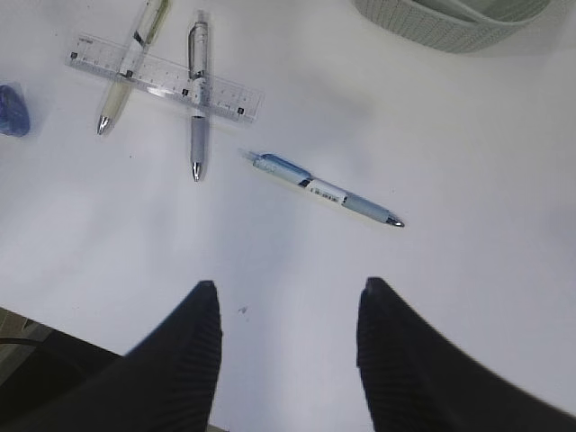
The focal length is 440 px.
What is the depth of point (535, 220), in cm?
37.8
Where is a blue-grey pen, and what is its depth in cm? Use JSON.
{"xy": [274, 166], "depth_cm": 37.5}
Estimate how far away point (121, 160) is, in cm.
38.5
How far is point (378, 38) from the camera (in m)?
0.390
